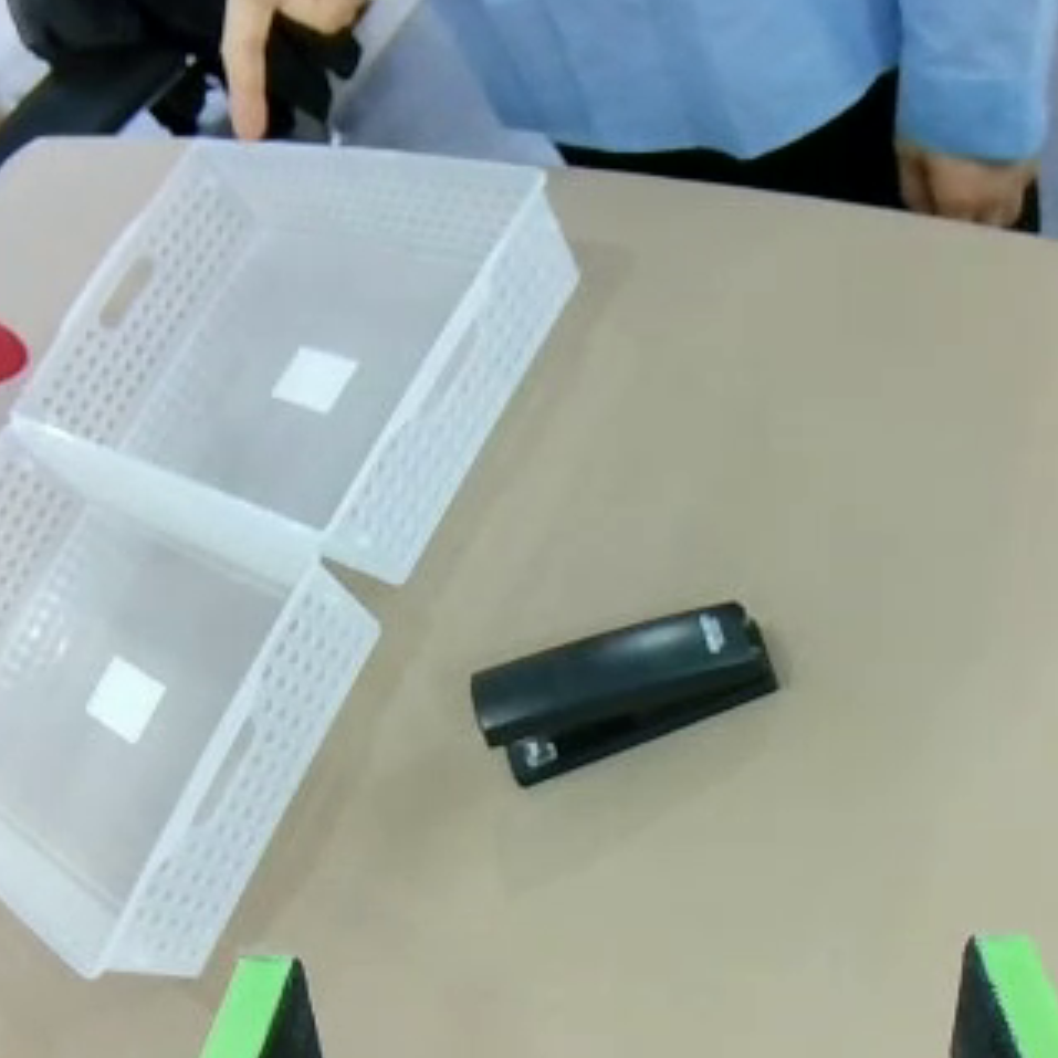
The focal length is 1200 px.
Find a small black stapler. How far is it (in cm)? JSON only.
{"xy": [568, 708], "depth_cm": 46.4}
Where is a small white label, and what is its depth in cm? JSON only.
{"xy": [127, 694], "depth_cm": 61.9}
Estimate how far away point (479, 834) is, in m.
0.511
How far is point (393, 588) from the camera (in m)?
0.581
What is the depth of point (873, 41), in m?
0.610
